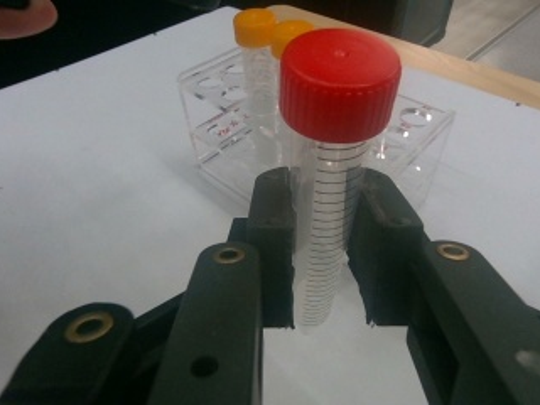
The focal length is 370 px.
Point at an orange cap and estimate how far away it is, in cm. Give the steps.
Location: (255, 21)
Opposite edges: (235, 27), (272, 27)
Apparent size = 272 - 235 = 37 px
Physical size: about 1.8 cm
Depth = focal length * physical size / apparent size = 370 * 1.8 / 37 = 18.0 cm
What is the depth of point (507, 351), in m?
0.049
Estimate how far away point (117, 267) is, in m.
0.222
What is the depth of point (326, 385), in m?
0.175
